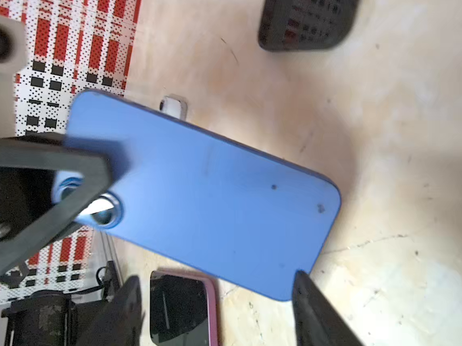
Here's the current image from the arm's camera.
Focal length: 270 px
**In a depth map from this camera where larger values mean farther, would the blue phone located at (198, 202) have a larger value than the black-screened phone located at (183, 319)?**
no

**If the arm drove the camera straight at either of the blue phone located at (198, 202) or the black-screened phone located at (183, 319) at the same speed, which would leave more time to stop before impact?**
the black-screened phone

